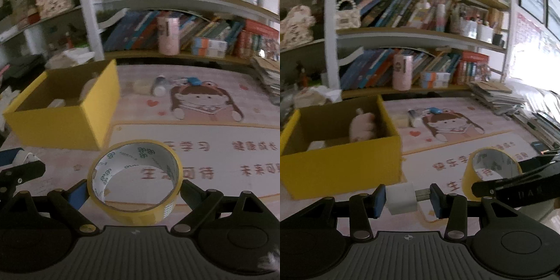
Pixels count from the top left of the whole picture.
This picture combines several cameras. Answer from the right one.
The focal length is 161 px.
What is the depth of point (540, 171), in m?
0.111
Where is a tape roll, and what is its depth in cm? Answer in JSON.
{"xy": [491, 168], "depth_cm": 24.7}
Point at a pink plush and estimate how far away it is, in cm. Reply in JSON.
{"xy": [362, 128], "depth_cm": 38.3}
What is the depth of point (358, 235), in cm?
5.8
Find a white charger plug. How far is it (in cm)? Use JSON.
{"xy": [401, 200], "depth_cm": 13.8}
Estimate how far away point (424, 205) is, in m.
0.292
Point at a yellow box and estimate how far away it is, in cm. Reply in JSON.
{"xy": [338, 170], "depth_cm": 25.8}
